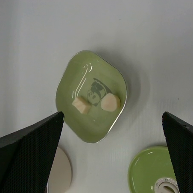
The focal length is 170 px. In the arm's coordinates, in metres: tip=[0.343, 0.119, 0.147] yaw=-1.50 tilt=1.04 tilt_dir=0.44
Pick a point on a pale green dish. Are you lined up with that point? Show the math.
Pale green dish: pixel (77, 73)
Spot straight below the gripper: (156, 109)
Offset right in the image ≈ -0.151 m
Offset up in the image ≈ 0.066 m
Image right, in the arm's axes = (cos(yaw), sin(yaw)) = (cos(-1.50), sin(-1.50)) = (0.071, -0.997)
Image up, in the arm's axes = (-sin(yaw), cos(yaw)) = (0.997, 0.071)
Move = offset right * image right + offset up * image up = -0.151 * (0.071, -0.997) + 0.066 * (0.997, 0.071) = (0.055, 0.155) m
Target = tip + move = (0.343, 0.119) + (0.055, 0.155) = (0.398, 0.274) m
Distance to move = sqrt(0.055^2 + 0.155^2) = 0.164 m
Lined up (within 0.02 m)? 0.164 >= 0.02, so no
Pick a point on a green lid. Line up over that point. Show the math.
Green lid: pixel (150, 176)
Spot straight below the gripper: (156, 109)
Offset right in the image ≈ -0.010 m
Offset up in the image ≈ -0.104 m
Image right, in the arm's axes = (cos(yaw), sin(yaw)) = (cos(-1.50), sin(-1.50)) = (0.071, -0.997)
Image up, in the arm's axes = (-sin(yaw), cos(yaw)) = (0.997, 0.071)
Move = offset right * image right + offset up * image up = -0.010 * (0.071, -0.997) + (-0.104) * (0.997, 0.071) = (-0.104, 0.003) m
Target = tip + move = (0.343, 0.119) + (-0.104, 0.003) = (0.239, 0.122) m
Distance to move = sqrt((-0.104)^2 + 0.003^2) = 0.104 m
Lined up already (within 0.02 m)? 0.104 >= 0.02, so no
